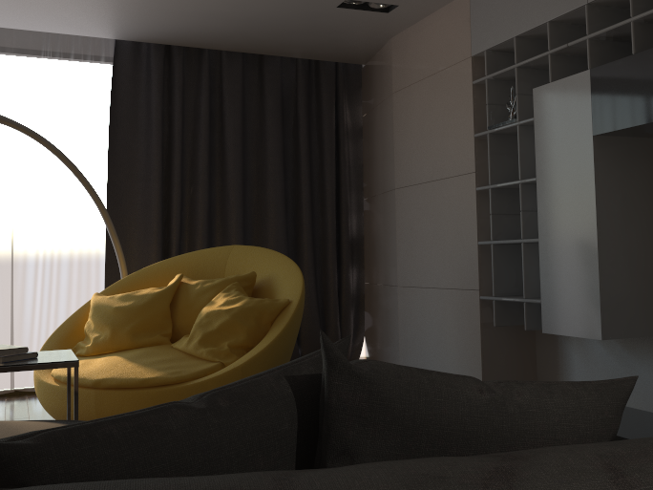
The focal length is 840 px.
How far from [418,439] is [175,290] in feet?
12.8

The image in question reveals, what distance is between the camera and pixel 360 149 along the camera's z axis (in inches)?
277

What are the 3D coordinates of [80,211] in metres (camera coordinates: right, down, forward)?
(-1.82, -0.26, 6.47)

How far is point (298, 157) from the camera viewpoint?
268 inches

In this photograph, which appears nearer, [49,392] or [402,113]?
[49,392]

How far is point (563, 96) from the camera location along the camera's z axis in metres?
4.06

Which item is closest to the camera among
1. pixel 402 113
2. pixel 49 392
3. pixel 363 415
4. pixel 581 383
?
pixel 363 415

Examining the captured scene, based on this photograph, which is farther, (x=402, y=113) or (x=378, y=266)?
(x=378, y=266)

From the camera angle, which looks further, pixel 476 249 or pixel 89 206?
pixel 89 206

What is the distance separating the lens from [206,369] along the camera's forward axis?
13.7 feet

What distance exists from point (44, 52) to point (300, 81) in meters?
1.90

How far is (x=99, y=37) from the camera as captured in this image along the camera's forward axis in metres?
6.52

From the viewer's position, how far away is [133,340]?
4.63 meters

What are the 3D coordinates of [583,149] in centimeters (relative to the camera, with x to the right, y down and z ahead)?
(123, -46, 392)

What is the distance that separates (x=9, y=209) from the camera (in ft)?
20.5

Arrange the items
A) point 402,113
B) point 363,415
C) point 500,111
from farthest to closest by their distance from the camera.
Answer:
point 402,113
point 500,111
point 363,415

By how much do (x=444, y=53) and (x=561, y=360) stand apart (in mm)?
2039

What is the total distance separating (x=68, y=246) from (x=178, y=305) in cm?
195

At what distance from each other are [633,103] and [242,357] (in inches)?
85.8

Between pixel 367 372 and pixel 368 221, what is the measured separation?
5.86 meters

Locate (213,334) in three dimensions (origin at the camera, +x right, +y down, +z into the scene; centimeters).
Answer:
(-56, 45, 436)

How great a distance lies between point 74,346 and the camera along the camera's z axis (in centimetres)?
489

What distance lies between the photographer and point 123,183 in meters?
6.25
